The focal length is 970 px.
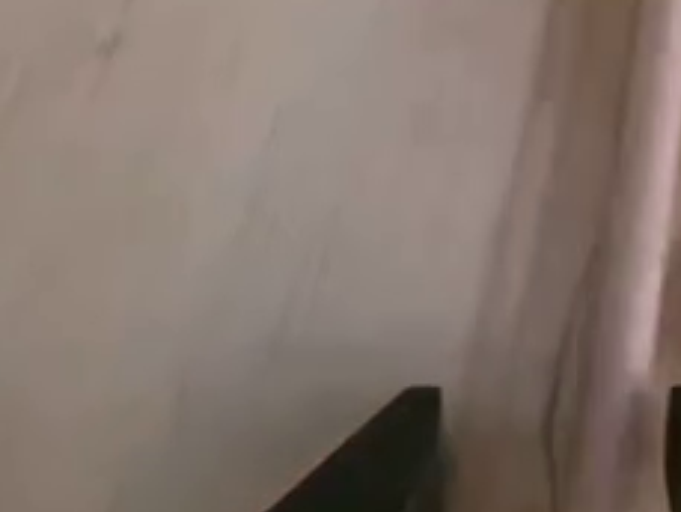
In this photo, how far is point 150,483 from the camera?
103 millimetres

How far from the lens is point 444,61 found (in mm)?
114

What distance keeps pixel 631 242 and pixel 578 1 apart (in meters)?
0.032

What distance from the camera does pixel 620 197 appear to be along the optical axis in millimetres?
106

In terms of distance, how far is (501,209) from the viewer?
110mm

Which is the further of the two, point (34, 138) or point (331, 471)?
point (34, 138)

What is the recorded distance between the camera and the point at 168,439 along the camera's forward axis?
0.104 meters

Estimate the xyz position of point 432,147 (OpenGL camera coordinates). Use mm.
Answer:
(11, 13, -112)

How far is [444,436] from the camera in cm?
10.4

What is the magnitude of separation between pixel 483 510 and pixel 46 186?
5.9 centimetres

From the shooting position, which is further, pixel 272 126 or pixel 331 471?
pixel 272 126

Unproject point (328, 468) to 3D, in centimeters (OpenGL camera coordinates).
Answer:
(-0.1, -1.8, -8.3)

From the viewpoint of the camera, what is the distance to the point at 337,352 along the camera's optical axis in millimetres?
106

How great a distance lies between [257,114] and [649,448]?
5.8cm

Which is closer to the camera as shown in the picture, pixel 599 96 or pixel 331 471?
pixel 331 471

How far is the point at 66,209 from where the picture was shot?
4.32 inches

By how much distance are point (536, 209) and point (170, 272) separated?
41mm

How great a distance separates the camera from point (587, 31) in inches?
4.53

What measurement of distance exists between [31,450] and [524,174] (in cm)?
6.1

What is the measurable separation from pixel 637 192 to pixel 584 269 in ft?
0.035

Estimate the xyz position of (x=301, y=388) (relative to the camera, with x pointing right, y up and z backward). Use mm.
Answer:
(-4, -14, -105)
